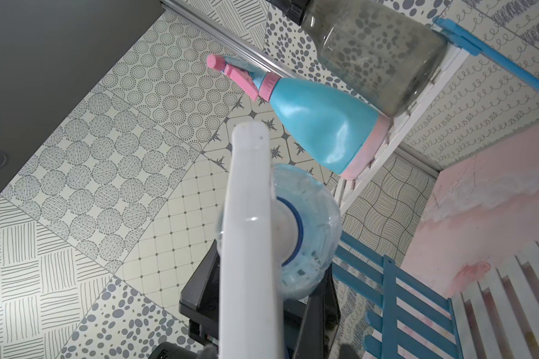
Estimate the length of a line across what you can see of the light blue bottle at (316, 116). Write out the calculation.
Actual span ≈ 19.7 cm
Opposite edges: (216, 55), (375, 153)
Apparent span = sqrt((375 - 216)^2 + (153 - 55)^2) = 187 px
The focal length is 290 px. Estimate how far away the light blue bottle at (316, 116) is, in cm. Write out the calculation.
Depth = focal length * actual span / apparent span = 290 * 19.7 / 187 = 30.6 cm
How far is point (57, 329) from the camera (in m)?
0.651
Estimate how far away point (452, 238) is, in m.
0.594
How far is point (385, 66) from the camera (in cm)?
27.5
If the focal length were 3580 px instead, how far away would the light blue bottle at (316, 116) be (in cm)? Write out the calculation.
Depth = focal length * actual span / apparent span = 3580 * 19.7 / 187 = 377.1 cm
